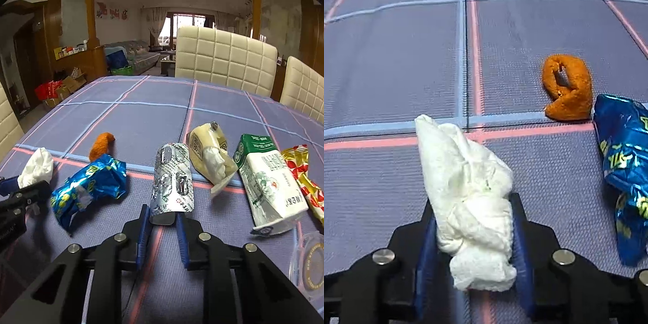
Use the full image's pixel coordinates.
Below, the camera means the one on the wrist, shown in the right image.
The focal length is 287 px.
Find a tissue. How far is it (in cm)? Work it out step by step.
Position in the image: (465, 191)
Endpoints: (432, 207), (509, 195)
Size in pixels = √((509 − 432)² + (207 − 195)²) = 78 px
True size ≈ 3.0 cm
Depth = focal length × true size ÷ size in pixels = 287 × 3.0 ÷ 78 = 11.0 cm
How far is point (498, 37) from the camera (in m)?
0.22
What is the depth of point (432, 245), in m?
0.09
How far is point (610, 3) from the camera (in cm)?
26.0
